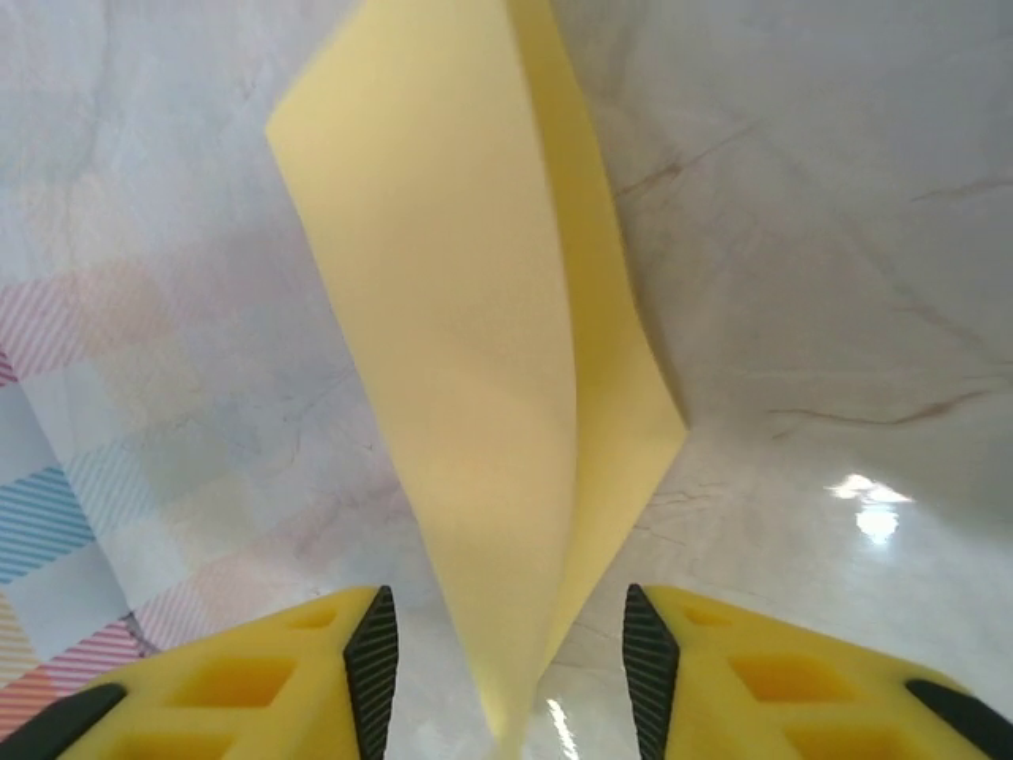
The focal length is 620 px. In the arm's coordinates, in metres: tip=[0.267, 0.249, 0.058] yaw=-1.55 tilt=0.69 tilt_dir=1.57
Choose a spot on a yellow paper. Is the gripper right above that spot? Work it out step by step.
Yellow paper: pixel (434, 146)
Going straight down, the gripper lands at: (659, 473)
Error right in the image ≈ -0.055 m
Error up in the image ≈ 0.061 m
Image right, in the arm's axes = (cos(yaw), sin(yaw)) = (cos(-1.55), sin(-1.55)) = (0.021, -1.000)
Image up, in the arm's axes = (-sin(yaw), cos(yaw)) = (1.000, 0.021)
Move = error right * image right + error up * image up = -0.055 * (0.021, -1.000) + 0.061 * (1.000, 0.021) = (0.060, 0.056) m
New position = tip + move = (0.267, 0.249) + (0.060, 0.056) = (0.327, 0.305) m
Length of the move = sqrt(0.060^2 + 0.056^2) = 0.082 m
Lined up (within 0.02 m)? 0.082 >= 0.02, so no
